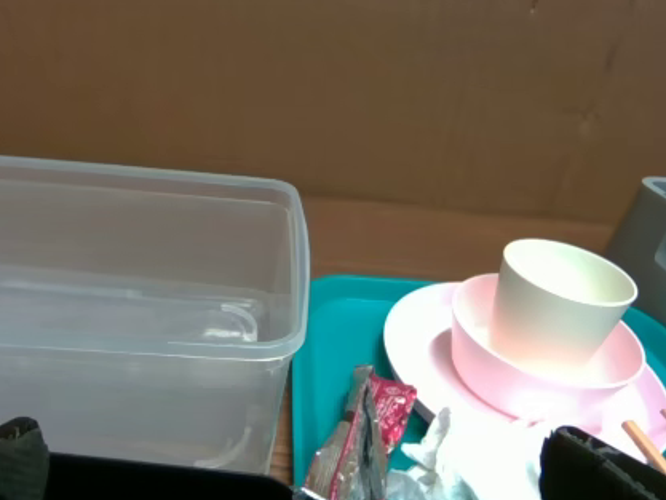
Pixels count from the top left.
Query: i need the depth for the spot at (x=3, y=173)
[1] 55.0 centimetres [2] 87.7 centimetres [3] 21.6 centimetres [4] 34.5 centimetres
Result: 4
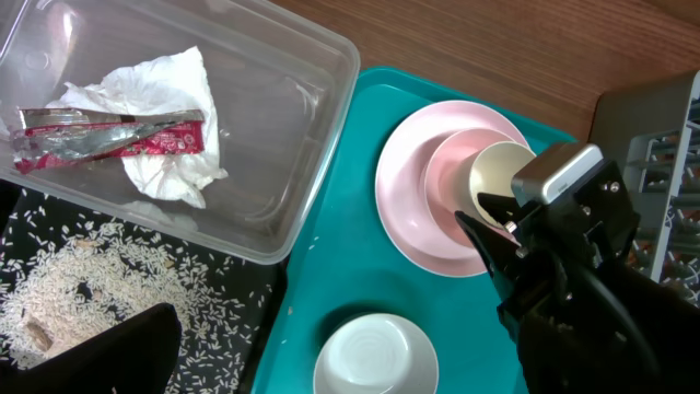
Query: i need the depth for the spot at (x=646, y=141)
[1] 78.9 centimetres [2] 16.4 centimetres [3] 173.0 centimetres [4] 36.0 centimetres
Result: 4
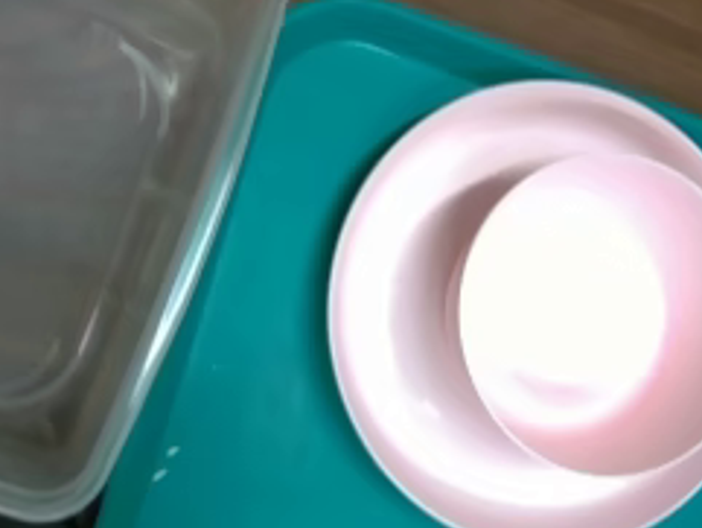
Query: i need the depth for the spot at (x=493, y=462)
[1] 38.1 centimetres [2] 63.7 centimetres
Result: 1
